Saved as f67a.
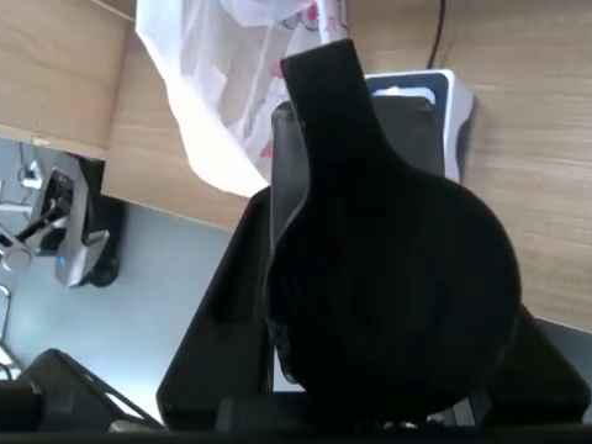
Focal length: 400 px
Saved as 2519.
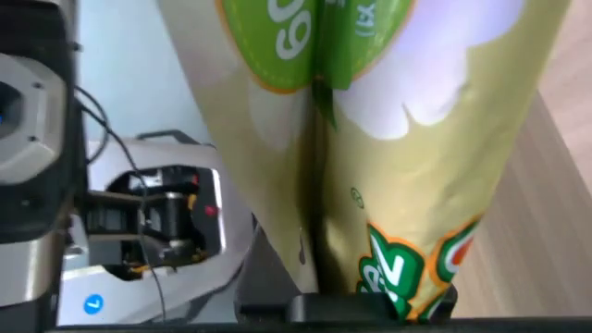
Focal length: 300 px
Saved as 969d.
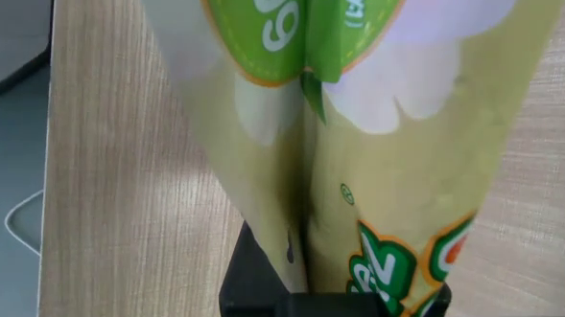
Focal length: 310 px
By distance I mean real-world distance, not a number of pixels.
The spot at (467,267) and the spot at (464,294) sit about 0.03 metres from each other.
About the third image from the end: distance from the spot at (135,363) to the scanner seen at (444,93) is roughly 1.80 metres
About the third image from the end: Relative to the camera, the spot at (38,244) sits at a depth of 1.83 metres.
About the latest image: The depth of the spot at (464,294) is 0.38 metres.
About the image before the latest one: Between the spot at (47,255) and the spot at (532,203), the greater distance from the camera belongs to the spot at (532,203).
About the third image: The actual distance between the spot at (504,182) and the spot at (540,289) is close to 0.12 metres.
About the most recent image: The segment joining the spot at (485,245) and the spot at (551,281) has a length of 0.06 metres.
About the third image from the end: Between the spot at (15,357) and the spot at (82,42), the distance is 2.49 metres.
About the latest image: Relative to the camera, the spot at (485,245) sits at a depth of 0.36 metres.
